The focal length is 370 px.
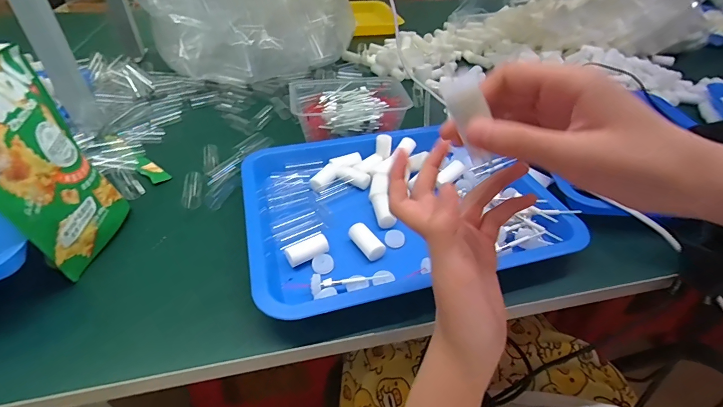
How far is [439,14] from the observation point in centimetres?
145.1

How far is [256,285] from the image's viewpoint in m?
0.317

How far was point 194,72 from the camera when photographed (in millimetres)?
612

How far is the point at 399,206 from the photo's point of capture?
0.255 metres

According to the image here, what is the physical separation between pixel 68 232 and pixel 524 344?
587mm

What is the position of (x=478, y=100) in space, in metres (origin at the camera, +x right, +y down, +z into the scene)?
(0.064, -0.056, 0.204)

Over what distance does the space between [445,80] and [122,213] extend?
58.0cm

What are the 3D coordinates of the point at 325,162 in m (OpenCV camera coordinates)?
(-0.048, -0.054, 0.491)

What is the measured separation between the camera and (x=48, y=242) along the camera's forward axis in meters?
0.321

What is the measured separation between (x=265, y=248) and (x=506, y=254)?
0.781ft

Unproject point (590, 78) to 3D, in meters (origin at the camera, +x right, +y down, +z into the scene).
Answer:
(0.114, -0.063, 0.187)

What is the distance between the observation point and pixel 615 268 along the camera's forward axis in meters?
0.416

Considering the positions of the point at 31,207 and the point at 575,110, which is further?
the point at 31,207

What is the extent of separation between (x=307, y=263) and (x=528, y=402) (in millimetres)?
340

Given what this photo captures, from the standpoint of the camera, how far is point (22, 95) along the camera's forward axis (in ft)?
1.093

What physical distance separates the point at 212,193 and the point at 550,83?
1.227 feet

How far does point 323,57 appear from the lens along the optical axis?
2.323 ft

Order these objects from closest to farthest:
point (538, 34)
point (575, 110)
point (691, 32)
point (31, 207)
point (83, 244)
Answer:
point (575, 110) → point (31, 207) → point (83, 244) → point (538, 34) → point (691, 32)

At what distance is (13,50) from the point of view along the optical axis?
1.169 ft

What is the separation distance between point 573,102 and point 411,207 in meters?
0.109

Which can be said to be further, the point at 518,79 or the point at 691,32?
the point at 691,32

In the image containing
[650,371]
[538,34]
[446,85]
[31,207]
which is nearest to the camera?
[31,207]

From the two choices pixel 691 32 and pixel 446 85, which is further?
pixel 691 32
